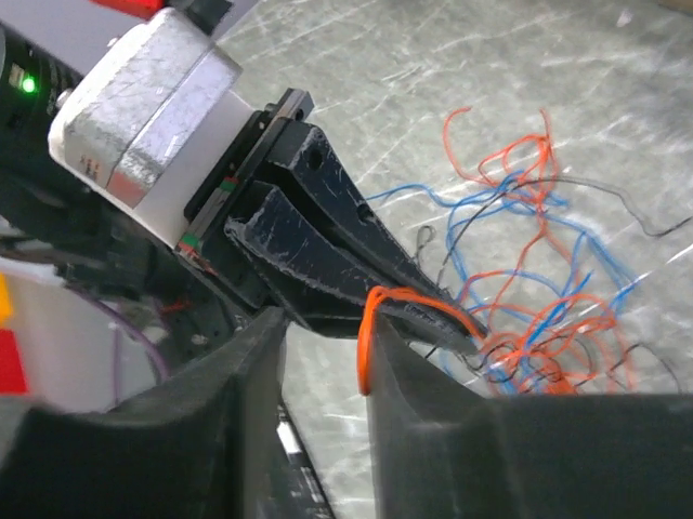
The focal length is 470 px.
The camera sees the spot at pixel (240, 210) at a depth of 16cm.
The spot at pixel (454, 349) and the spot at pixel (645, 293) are 22cm apart.
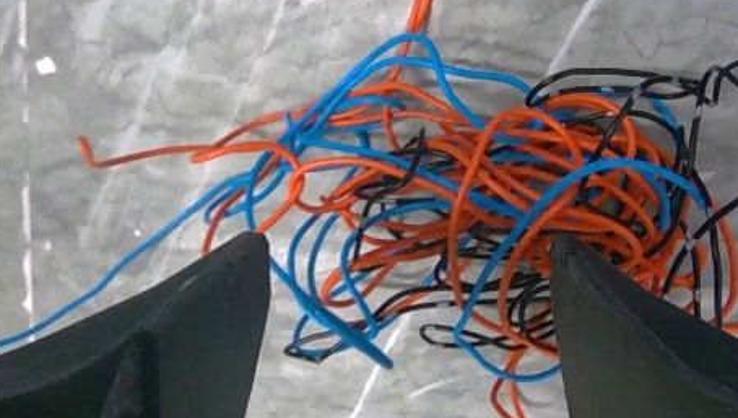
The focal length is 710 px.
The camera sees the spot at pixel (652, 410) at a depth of 8cm.
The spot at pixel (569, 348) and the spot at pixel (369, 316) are 10cm apart.
